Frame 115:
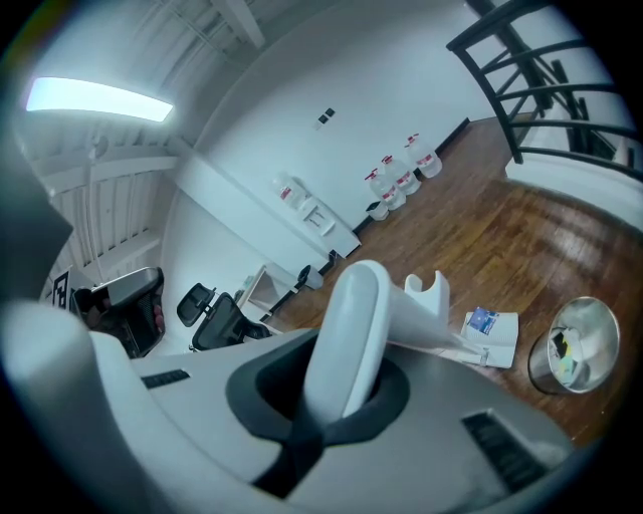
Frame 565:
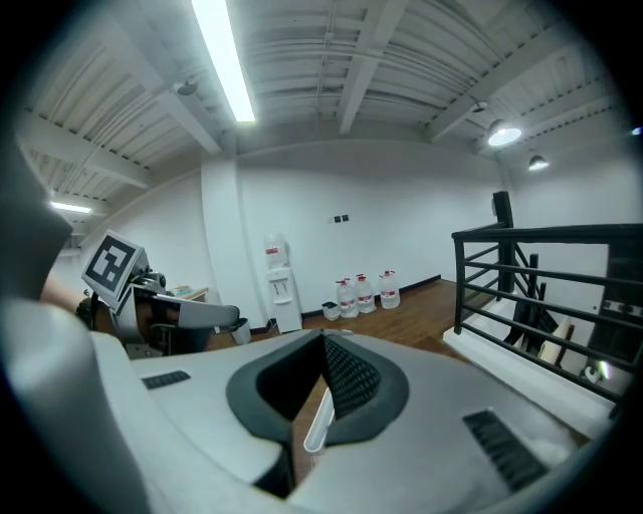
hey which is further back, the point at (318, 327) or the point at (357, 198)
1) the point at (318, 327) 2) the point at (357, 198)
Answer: 2
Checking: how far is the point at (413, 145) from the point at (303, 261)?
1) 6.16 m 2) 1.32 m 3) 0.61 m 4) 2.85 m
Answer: 4
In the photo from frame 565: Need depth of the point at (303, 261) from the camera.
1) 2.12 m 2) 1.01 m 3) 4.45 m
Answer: 1
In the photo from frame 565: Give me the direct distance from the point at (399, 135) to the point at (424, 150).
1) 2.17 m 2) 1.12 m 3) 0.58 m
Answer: 3
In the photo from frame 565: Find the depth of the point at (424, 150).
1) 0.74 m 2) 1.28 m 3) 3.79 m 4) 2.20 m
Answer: 4
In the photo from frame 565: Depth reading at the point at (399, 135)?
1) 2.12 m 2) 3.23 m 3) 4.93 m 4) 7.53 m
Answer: 1
